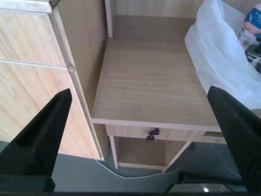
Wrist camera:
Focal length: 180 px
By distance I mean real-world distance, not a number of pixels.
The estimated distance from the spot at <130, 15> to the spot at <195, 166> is 91 cm.
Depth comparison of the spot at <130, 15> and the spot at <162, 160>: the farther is the spot at <162, 160>.
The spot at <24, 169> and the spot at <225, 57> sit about 51 cm from each other.
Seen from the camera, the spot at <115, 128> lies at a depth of 53 cm.
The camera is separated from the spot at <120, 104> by 48 cm.
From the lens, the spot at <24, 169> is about 7 cm away.
